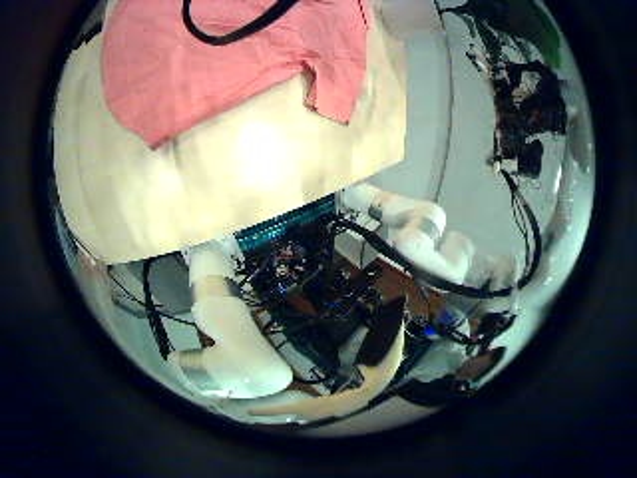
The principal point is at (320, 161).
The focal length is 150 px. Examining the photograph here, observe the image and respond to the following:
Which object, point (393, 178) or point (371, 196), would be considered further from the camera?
point (393, 178)

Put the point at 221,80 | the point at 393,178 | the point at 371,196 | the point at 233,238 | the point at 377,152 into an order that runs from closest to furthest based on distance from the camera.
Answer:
the point at 221,80, the point at 233,238, the point at 371,196, the point at 377,152, the point at 393,178

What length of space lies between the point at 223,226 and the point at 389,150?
59.3 cm

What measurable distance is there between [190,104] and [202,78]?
0.044 m

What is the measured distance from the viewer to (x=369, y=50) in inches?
15.25

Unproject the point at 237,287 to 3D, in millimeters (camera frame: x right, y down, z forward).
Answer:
(-147, 224, 192)

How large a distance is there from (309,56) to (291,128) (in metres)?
0.155

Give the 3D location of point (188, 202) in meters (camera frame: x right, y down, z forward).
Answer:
(-0.228, 0.070, 0.199)

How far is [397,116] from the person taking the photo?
56.7 centimetres

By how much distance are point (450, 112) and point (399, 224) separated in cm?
90.2

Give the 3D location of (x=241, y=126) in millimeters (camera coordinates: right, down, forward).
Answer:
(-136, -60, 238)

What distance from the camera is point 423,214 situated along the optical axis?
0.297 metres

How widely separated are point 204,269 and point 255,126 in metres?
0.274

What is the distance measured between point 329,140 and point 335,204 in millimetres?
239

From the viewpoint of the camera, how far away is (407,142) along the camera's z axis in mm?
1057

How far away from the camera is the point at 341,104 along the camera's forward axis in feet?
1.181

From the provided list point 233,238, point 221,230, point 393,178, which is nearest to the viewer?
point 221,230

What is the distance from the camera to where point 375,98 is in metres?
0.448

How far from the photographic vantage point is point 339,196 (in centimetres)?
49.8

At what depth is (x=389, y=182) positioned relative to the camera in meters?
1.272

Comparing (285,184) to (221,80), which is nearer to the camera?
(221,80)

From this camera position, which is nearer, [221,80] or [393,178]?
[221,80]

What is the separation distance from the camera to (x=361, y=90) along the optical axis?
0.401 metres
